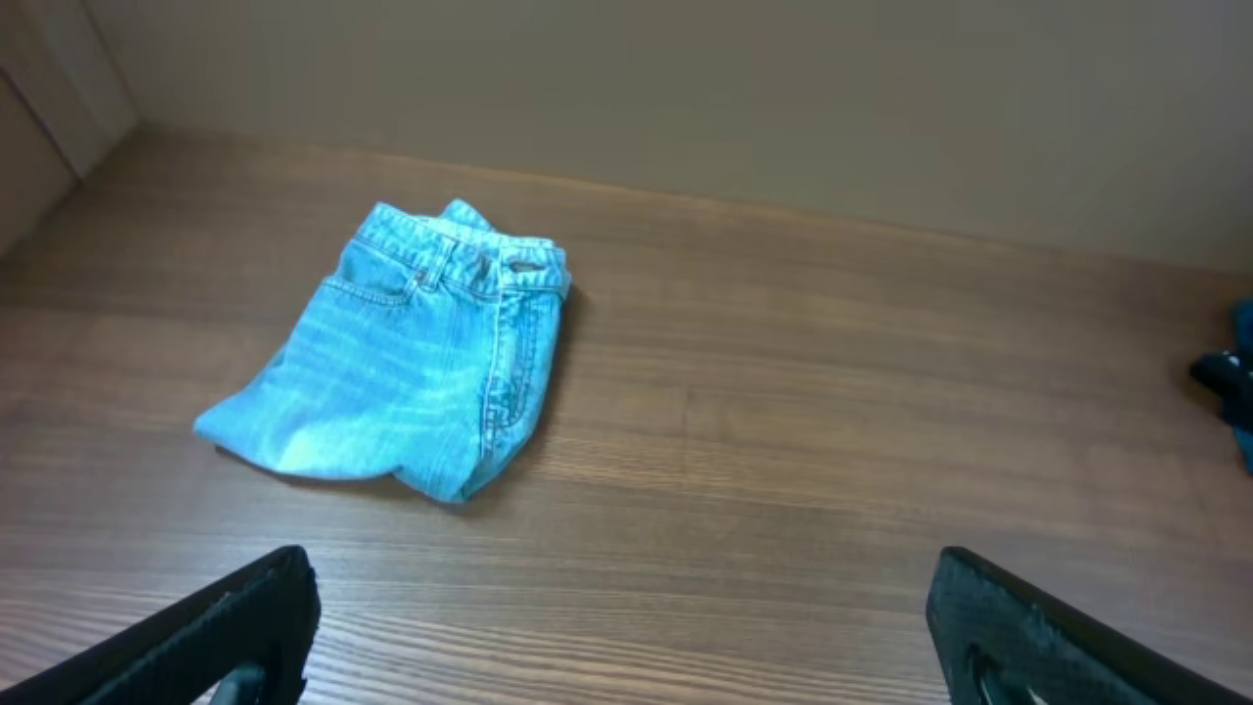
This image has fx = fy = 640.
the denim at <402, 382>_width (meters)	0.26
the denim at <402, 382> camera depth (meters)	0.51
